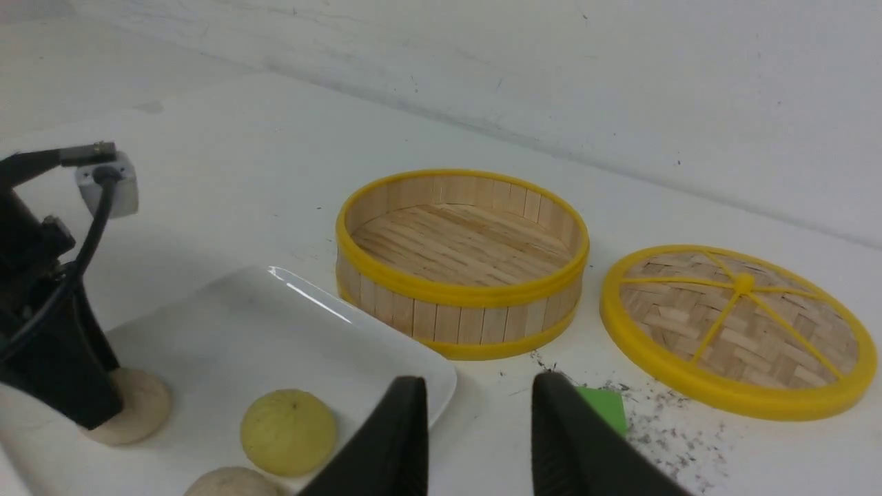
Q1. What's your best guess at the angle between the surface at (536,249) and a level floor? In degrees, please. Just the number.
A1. 2

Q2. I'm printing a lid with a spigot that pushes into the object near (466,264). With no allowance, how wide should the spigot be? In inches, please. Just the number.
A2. 8

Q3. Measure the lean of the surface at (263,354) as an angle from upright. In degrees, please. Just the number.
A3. 89

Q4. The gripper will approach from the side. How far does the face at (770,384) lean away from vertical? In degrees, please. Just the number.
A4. 80

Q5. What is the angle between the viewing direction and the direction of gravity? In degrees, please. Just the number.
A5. 59

